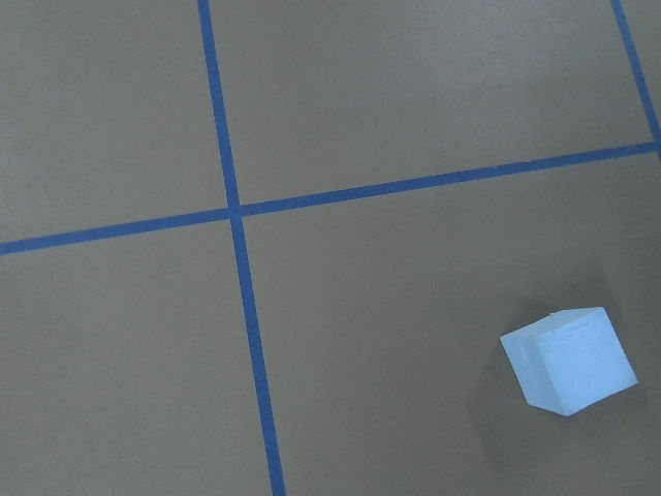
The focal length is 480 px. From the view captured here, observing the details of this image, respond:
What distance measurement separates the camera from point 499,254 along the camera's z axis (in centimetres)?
42.6

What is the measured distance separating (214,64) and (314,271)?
0.21 m

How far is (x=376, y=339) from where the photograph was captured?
0.41m

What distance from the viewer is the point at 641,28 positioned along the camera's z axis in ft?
1.56

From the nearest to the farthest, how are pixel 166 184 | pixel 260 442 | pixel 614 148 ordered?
pixel 260 442 → pixel 166 184 → pixel 614 148

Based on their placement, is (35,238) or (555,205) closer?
(35,238)

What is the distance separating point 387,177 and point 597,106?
0.22 m

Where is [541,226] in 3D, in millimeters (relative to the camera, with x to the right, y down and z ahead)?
(191, -21, 433)

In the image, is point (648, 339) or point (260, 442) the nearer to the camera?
point (260, 442)

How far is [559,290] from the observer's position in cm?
42.4

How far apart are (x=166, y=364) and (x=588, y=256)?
0.38m

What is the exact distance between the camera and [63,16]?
0.43m

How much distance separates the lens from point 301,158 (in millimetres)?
427

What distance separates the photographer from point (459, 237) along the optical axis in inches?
16.76

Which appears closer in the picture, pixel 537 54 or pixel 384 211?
pixel 384 211

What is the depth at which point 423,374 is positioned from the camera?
1.325 ft

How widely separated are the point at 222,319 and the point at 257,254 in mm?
62

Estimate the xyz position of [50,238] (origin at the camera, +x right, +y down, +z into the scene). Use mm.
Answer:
(-235, -10, 401)

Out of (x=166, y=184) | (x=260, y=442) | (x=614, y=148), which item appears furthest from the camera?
(x=614, y=148)

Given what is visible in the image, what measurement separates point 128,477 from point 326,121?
1.110ft

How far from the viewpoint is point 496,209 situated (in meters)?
0.43

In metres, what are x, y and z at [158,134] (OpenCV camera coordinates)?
(-0.151, -0.101, 0.422)

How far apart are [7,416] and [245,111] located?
31.7cm
